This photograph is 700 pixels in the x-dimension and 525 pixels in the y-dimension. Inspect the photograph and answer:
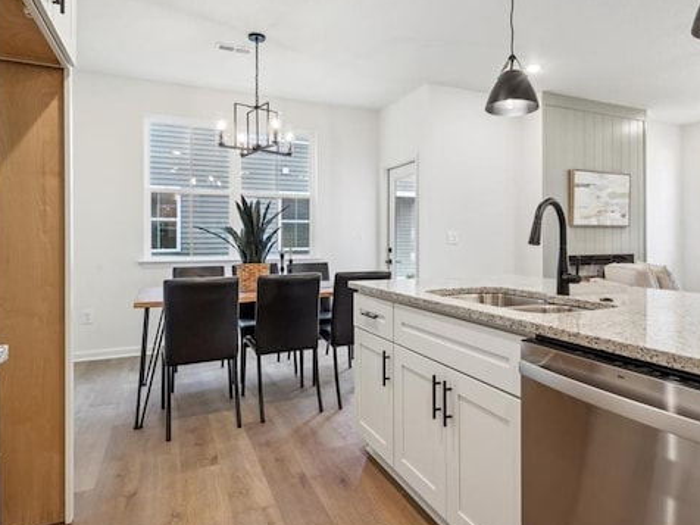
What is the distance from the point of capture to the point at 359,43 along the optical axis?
11.8ft

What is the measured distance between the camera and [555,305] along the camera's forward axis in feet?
5.70

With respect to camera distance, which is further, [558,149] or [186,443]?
[558,149]

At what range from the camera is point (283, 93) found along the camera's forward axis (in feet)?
15.9

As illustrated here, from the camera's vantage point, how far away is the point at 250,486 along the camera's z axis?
2.12m

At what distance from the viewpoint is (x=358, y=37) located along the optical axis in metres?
3.48

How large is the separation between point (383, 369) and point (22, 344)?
1.40 metres

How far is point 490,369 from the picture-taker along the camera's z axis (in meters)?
1.38

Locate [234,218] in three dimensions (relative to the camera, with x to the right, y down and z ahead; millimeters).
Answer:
(-1210, -475, 4947)

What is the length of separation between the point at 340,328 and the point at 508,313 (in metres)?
1.94

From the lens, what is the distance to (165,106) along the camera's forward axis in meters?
4.63

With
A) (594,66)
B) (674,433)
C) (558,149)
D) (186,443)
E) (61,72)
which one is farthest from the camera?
(558,149)

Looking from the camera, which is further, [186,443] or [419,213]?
[419,213]

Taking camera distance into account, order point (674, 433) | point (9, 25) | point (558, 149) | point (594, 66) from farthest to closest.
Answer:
point (558, 149) → point (594, 66) → point (9, 25) → point (674, 433)

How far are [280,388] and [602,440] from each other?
8.90 feet

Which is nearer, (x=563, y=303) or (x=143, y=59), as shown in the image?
(x=563, y=303)

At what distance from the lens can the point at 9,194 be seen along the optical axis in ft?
5.91

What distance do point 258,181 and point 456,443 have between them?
4060 mm

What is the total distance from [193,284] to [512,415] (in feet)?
6.33

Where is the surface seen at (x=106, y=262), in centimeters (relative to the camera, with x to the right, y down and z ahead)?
(-228, -1, 450)

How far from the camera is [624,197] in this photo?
5.21 meters

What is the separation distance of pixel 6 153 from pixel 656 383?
2210 millimetres

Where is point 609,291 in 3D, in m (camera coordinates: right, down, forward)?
(1.05, 0.12, 1.77)
